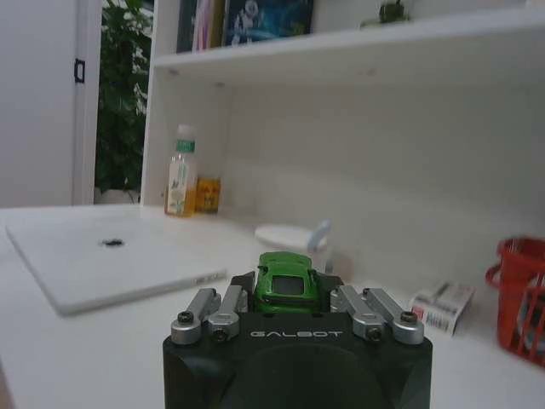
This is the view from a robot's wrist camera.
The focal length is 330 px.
1. Between the point at (x=229, y=60) and the point at (x=158, y=108), which is nearer the lens?
point at (x=229, y=60)
2. Along the viewing direction, how far away is the point at (x=214, y=98) (centimeters)?
86.7
3. Point to a laptop. If it isn't there, say "n/a".
(x=102, y=259)
